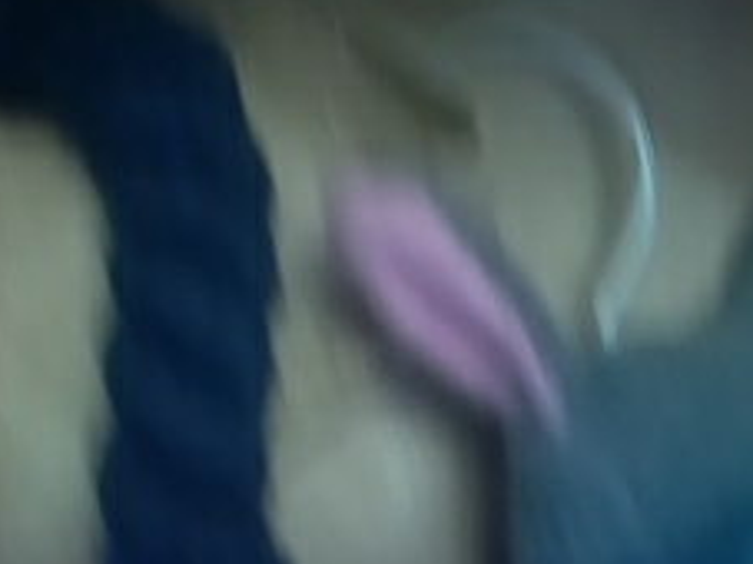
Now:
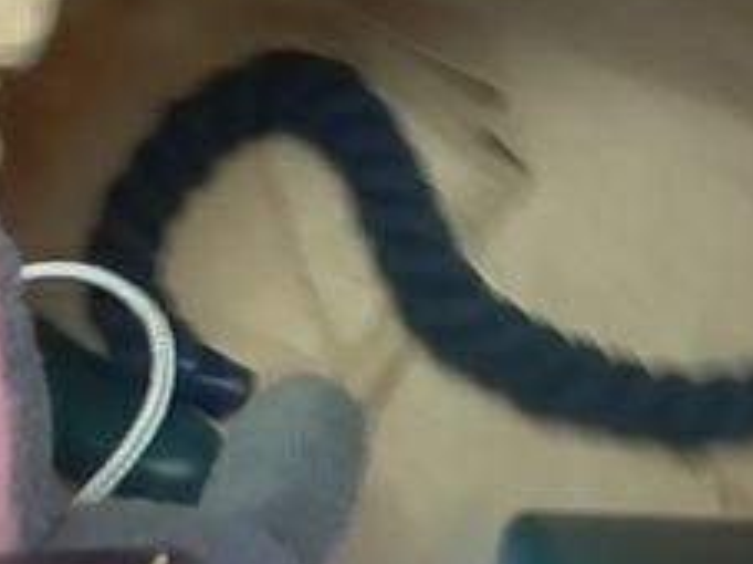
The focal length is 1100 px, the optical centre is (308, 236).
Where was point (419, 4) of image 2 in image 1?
out of view
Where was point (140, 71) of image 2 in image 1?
out of view
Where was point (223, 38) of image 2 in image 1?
out of view
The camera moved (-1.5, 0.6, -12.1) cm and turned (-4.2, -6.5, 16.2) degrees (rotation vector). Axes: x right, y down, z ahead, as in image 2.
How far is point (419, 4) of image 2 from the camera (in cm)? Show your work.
In image 1: out of view, so can't triangulate
Depth ≈ 24.4 cm
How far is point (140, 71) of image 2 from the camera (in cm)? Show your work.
In image 1: out of view, so can't triangulate
Depth ≈ 25.3 cm
